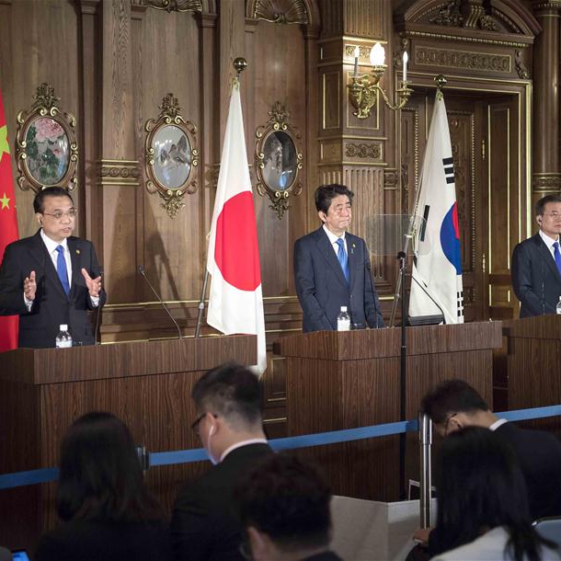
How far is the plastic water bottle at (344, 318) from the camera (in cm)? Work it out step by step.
Opposite edges: (343, 305), (343, 331)
Physical span ≈ 13.7 cm
Apparent span = 331 - 305 = 26 px
Focal length ≈ 1060 px
Distance from the camera = focal length * physical span / apparent span = 1060 * 13.7 / 26 = 558.5 cm
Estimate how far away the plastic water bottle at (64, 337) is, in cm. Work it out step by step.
Opposite edges: (64, 324), (64, 348)
Physical span ≈ 10.6 cm
Apparent span = 348 - 324 = 24 px
Distance from the camera = focal length * physical span / apparent span = 1060 * 10.6 / 24 = 468.2 cm
